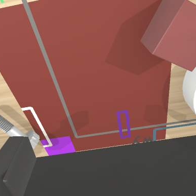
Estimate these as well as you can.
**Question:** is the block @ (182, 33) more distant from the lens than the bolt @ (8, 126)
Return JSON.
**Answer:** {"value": false}

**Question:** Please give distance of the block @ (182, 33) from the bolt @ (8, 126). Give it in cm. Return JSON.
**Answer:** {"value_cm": 19.1}

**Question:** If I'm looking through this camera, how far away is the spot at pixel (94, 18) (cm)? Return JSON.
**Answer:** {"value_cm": 13.6}

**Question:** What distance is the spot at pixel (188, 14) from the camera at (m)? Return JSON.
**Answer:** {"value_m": 0.101}

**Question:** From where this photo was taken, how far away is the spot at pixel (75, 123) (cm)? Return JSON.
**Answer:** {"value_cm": 20.3}

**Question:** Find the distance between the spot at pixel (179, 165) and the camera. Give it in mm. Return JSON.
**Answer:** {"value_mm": 263}

